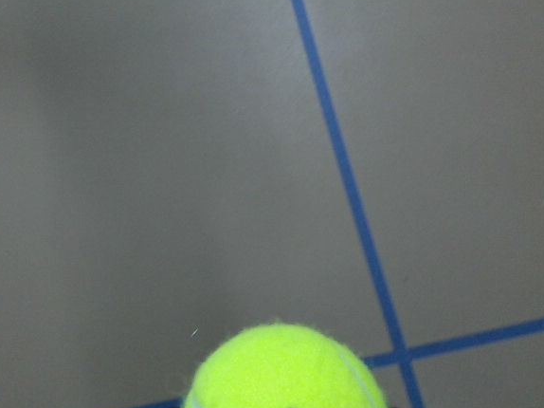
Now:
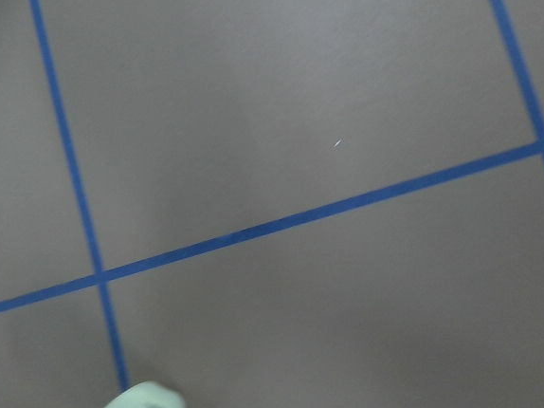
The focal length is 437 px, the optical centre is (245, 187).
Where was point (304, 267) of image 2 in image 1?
out of view
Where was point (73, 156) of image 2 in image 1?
out of view
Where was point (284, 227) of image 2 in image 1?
out of view
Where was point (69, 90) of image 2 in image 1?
out of view
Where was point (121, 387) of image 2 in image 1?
out of view
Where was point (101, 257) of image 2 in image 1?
out of view
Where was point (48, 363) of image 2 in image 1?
out of view
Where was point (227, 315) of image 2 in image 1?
out of view
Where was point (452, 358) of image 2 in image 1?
out of view
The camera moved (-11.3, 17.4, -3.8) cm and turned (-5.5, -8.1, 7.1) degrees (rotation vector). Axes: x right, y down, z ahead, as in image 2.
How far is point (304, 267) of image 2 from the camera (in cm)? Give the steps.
In image 1: out of view, so can't triangulate
Depth by eye ≈ 37.5 cm
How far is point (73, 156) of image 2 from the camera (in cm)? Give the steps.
In image 1: out of view, so can't triangulate
Depth by eye ≈ 42.2 cm
